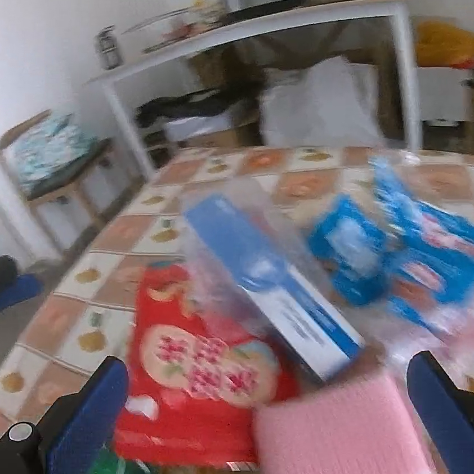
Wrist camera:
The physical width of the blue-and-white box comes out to 4.8 centimetres.
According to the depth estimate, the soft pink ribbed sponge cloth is 19.2 centimetres from the camera.
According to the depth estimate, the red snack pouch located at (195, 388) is 24.0 centimetres from the camera.
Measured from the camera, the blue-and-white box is 27.1 centimetres away.
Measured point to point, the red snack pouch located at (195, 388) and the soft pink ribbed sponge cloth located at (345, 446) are 11.5 centimetres apart.
